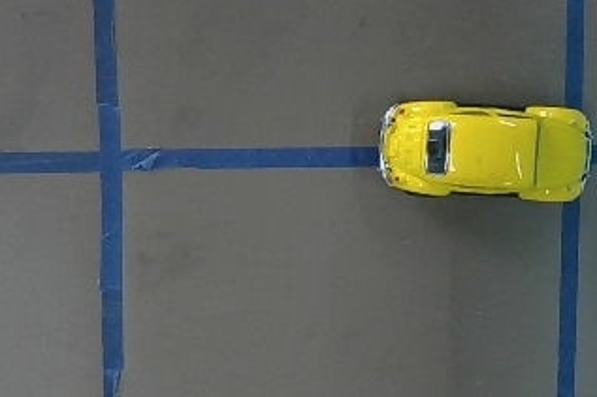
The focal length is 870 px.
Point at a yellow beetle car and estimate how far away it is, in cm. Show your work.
Location: (443, 145)
Endpoints: (379, 146), (590, 155)
Size in pixels = sqrt((590 - 379)**2 + (155 - 146)**2) = 211 px
Physical size ~ 10.5 cm
Depth = focal length * physical size / size in pixels = 870 * 10.5 / 211 = 43.3 cm
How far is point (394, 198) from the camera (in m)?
0.446
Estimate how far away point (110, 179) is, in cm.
41.7
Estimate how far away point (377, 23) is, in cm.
43.4
